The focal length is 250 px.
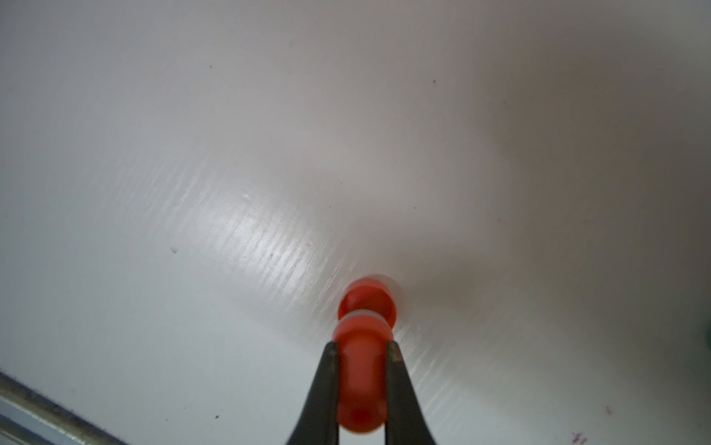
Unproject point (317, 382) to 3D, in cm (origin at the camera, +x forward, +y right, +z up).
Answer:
(6.9, -1.2, -4.3)

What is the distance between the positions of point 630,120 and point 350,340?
14.8 centimetres

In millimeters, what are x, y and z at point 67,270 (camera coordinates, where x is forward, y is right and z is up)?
(112, -132, -22)

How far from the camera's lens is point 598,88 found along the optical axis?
107 millimetres

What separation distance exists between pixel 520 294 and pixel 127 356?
0.622 feet

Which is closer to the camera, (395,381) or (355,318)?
(395,381)

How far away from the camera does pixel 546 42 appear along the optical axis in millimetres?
104

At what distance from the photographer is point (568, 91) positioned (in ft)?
0.352

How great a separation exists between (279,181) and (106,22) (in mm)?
87

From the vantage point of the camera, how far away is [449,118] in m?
0.107

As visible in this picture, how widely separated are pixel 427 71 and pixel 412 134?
25 mm

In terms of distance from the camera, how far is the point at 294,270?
115 millimetres

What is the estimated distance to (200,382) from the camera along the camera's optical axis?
12.1cm

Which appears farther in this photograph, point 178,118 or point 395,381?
point 178,118

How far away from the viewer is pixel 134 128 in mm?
104

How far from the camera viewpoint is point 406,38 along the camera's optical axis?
0.102 meters

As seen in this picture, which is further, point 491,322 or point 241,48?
point 491,322

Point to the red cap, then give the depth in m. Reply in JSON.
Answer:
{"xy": [367, 298], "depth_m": 0.112}

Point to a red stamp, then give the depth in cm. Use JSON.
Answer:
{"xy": [361, 385], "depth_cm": 7.3}
